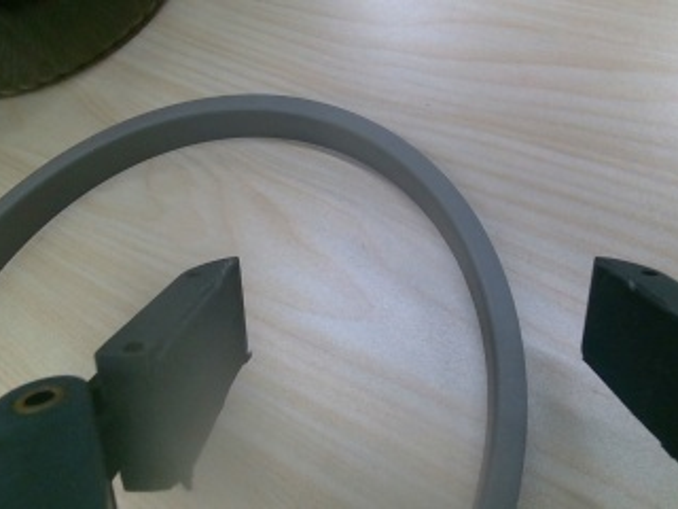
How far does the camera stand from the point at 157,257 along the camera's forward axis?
17.6cm

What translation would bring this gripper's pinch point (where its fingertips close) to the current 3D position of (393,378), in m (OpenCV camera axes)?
(-0.001, 0.030, 0.024)

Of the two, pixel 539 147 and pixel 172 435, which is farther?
pixel 539 147

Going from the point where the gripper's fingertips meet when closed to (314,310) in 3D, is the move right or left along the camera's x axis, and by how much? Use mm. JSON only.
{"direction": "left", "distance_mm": 25}

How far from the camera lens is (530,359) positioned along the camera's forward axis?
0.420 ft

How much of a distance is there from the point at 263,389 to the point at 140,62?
0.178 metres

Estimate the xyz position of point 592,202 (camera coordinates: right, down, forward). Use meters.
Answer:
(0.083, -0.017, 0.144)

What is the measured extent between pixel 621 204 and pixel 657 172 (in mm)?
17

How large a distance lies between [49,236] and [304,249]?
0.357ft

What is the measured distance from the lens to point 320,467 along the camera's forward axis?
130 mm

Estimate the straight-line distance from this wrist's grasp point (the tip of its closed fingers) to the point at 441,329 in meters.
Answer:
0.034

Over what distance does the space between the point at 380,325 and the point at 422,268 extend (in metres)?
0.023

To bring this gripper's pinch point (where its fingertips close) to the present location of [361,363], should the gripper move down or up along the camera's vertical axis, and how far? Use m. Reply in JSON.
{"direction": "down", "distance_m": 0.027}

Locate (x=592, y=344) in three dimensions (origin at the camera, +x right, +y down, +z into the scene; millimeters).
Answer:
(52, 18, 90)

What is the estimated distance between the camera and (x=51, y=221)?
0.197 m

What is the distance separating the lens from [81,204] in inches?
7.78

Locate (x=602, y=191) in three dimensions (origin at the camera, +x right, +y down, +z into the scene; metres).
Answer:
(0.087, -0.021, 0.145)

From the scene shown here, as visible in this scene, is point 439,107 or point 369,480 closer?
point 369,480

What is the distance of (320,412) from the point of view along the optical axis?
13.6cm

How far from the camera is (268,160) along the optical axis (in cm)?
18.4

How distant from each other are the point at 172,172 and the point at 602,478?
0.182 meters

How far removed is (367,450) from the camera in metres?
0.129

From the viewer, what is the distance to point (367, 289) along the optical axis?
15.0cm

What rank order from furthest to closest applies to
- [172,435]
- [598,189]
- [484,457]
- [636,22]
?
[636,22] > [598,189] > [484,457] > [172,435]

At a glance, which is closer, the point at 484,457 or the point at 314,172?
the point at 484,457

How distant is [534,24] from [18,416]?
208 millimetres

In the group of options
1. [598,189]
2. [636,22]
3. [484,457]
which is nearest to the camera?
[484,457]
